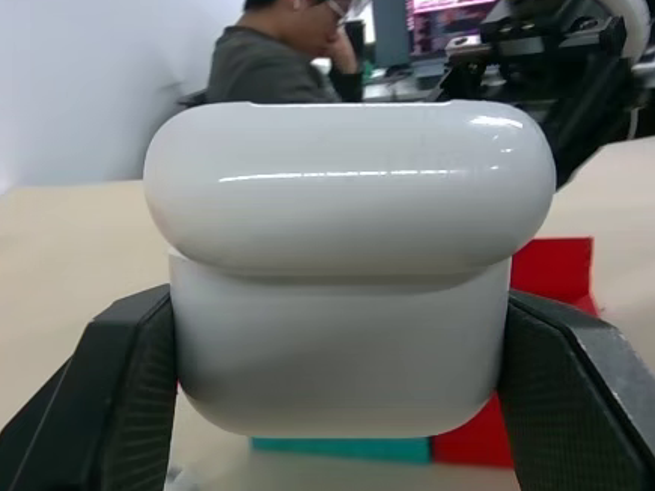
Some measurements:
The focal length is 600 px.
1. If you stretched a string from the spot at pixel <318, 24> straight to the case seen at <347, 267>, how long would it be? No need to be exact.
around 44 inches
2. nearer the camera? the spot at pixel <318, 24> or the spot at pixel <225, 193>
the spot at pixel <225, 193>
3. Give me the range from the camera to the case seen at <347, 267>. No need to be exact.
around 3 inches
4. What's the distance to the spot at pixel <405, 434> from the camera position? No need to be exact.
around 4 inches
5. How far away from the viewer does the spot at pixel <523, 321> sit? No need to be exact.
around 3 inches
